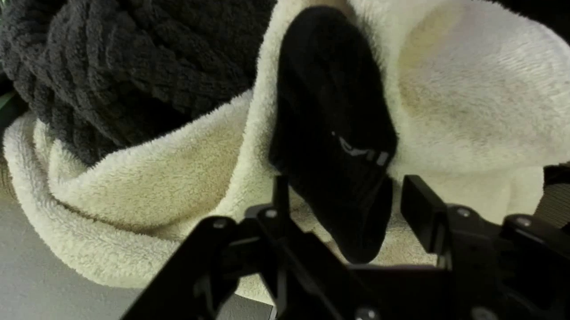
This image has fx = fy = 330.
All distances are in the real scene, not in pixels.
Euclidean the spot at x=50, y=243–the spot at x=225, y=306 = 18.5 inches
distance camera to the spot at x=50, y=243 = 8.9 inches
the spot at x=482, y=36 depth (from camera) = 7.0 inches
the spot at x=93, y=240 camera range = 8.6 inches
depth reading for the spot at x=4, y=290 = 20.5 inches
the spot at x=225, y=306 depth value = 24.9 inches
